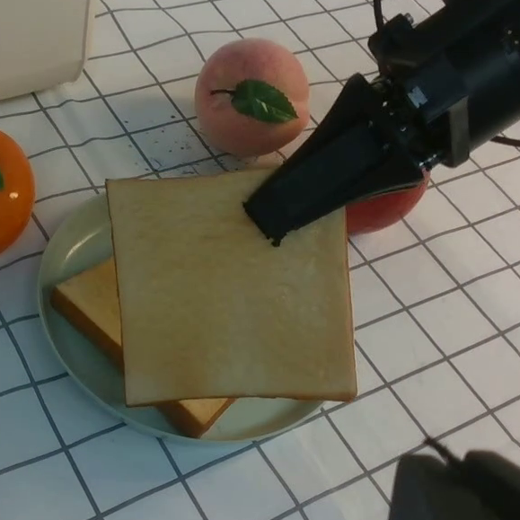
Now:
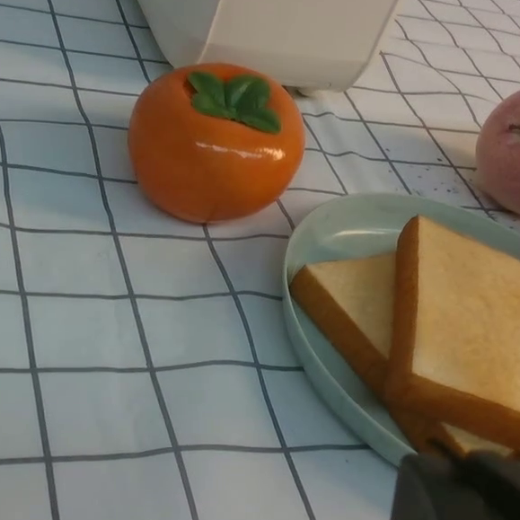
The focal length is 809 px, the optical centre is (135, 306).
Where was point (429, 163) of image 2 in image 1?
[164, 123]
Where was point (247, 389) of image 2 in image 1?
[29, 407]
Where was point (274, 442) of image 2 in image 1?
[55, 445]
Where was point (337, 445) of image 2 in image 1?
[103, 430]
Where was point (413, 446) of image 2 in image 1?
[160, 412]
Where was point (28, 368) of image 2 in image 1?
out of view
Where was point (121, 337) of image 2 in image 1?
out of view
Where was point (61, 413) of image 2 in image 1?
out of view
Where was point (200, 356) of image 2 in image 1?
out of view
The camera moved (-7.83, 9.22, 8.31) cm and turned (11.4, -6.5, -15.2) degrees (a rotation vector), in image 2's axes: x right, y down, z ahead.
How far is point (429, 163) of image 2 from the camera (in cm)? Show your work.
Same point in image 1: (164, 123)
Lens distortion: small
Corrected for the turn = (164, 123) rotated by (-11.4, 6.5, 15.2) degrees = (280, 310)
Disparity in x = 280 − 429 = -149 px
Pixels from centre = 280 − 135 = 145 px
Depth = (focal length × move right − pixels from centre × move ahead) ÷ disparity = (809 × (-7.83) − 145 × 8.31) ÷ (-149) = (-6334.47 − 1204.95) ÷ (-149) = -7539.42 ÷ (-149) = 50.6 cm
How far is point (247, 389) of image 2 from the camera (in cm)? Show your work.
Same point in image 1: (29, 407)
Lens distortion: small
Corrected for the turn = (29, 407) rotated by (-11.4, 6.5, 15.2) degrees = (73, 552)
Disparity in x = 73 − 247 = -174 px
Pixels from centre = 73 − 135 = -62 px
Depth = (focal length × move right − pixels from centre × move ahead) ÷ disparity = (809 × (-7.83) − (-62) × 8.31) ÷ (-174) = (-6334.47 − (-515.22)) ÷ (-174) = -5819.25 ÷ (-174) = 33.4 cm
